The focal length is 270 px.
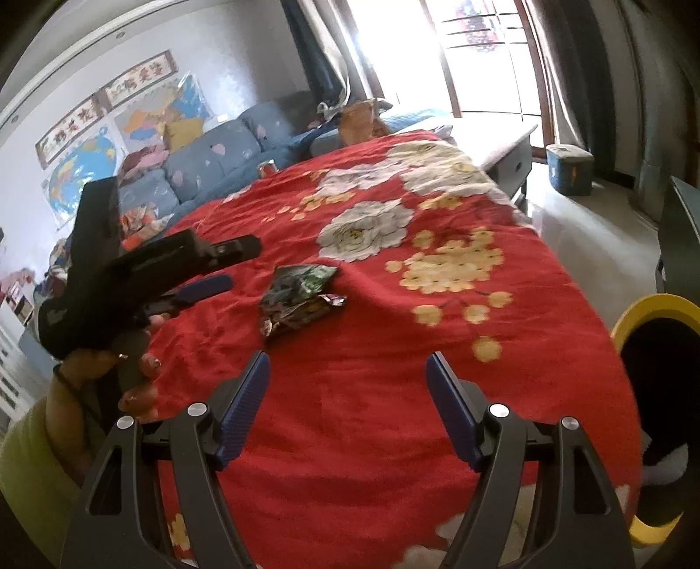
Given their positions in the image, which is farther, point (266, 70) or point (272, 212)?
point (266, 70)

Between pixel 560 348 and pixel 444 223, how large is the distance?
15.8 centimetres

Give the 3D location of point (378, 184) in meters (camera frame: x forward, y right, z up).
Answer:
(0.350, 0.042, 0.144)

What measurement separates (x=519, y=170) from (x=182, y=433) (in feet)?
4.394

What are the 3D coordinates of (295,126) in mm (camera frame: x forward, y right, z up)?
(2423, -547, 1711)

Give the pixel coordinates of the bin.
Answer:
(648, 315)

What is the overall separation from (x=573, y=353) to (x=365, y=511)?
0.467 ft

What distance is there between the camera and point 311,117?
244.9cm

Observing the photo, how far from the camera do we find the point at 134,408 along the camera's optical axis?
117 mm

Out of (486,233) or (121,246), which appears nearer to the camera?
(486,233)

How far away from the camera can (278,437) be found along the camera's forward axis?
14.3 cm

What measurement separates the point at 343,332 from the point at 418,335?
0.182 feet

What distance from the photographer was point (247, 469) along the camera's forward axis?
0.420ft

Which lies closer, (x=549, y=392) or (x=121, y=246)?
(x=549, y=392)

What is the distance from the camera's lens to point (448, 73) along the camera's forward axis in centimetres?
154.3

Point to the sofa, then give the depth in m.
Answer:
(210,162), 2.057 m

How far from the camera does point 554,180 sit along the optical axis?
1.133 meters

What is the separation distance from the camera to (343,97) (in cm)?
203.1

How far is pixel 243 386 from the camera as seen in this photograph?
89 millimetres
